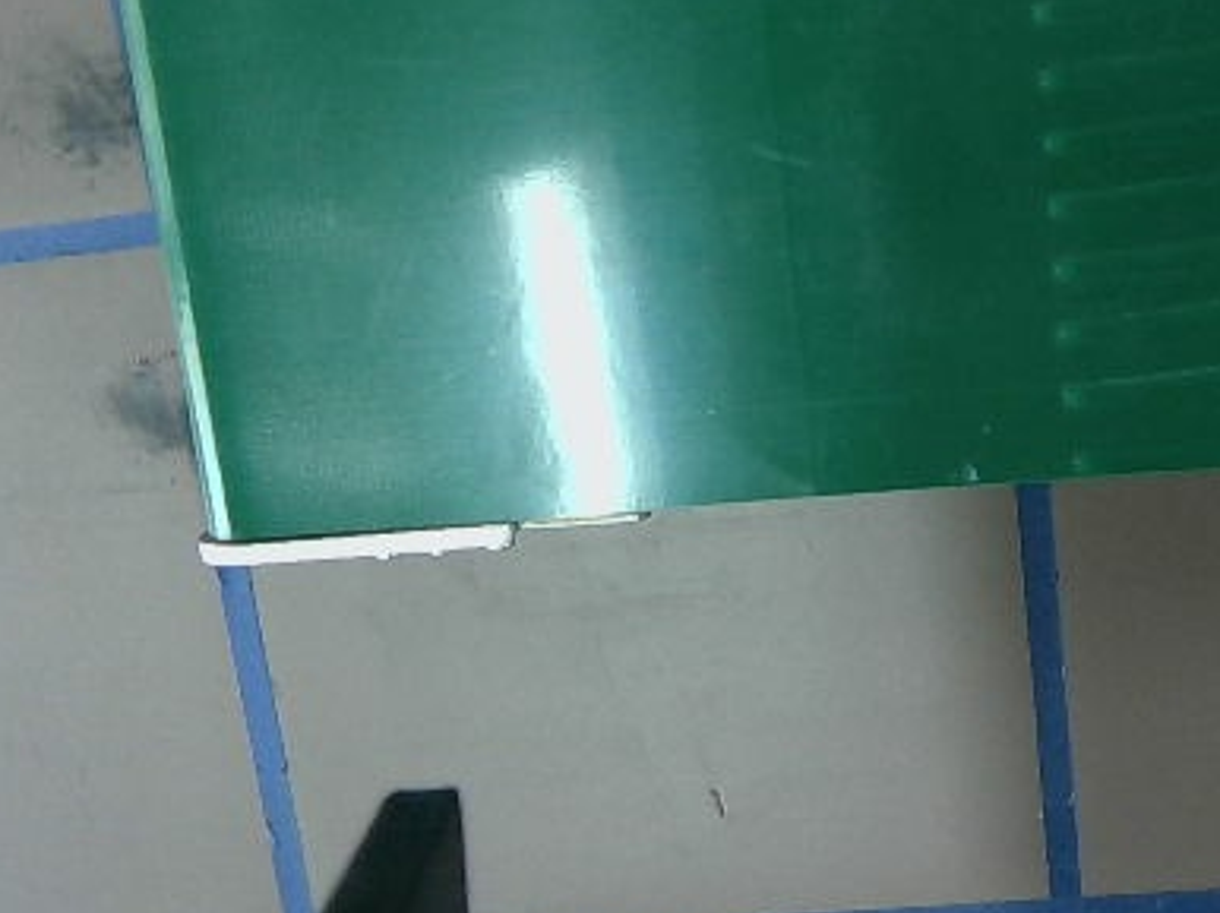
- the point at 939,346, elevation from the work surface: 6.8 cm.
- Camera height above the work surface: 41.0 cm.
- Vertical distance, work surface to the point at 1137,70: 6.6 cm.
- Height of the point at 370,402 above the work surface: 6.9 cm.
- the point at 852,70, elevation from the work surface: 6.6 cm.
